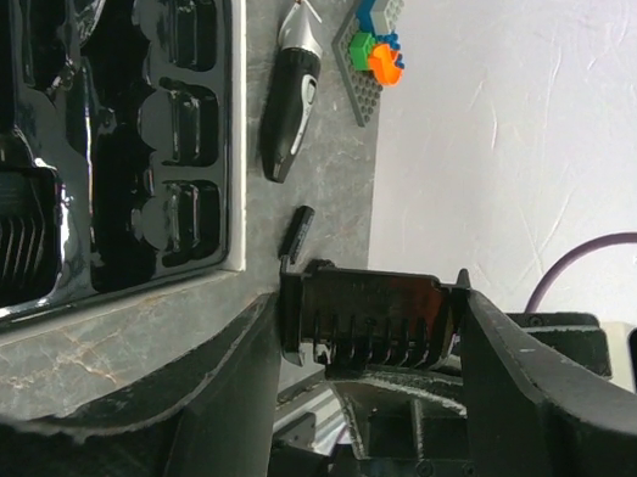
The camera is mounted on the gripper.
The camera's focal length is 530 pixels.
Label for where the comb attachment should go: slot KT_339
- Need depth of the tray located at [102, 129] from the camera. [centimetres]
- About 31.9 centimetres
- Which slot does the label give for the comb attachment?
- KT_339
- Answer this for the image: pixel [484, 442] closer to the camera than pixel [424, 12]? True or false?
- True
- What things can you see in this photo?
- Black moulded tray, hair clipper, comb attachments, toy bricks, small black object, gripper
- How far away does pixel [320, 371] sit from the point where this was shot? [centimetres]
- About 67.1 centimetres
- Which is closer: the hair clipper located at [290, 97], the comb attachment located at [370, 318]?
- The comb attachment
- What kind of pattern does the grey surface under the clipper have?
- Marble-like veins
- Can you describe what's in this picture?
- A gripper holds a dark comb-like piece over a grey surface with a black moulded tray, a black and silver clipper and some colourful toy bricks on a grey plate.
